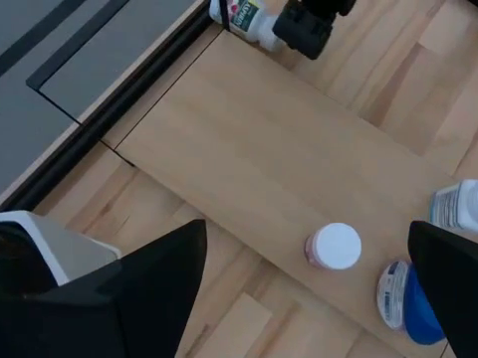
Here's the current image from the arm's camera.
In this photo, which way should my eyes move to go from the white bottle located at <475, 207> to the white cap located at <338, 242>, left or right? left
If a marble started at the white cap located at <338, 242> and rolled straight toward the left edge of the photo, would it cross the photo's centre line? yes
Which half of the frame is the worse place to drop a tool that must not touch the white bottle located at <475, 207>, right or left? right
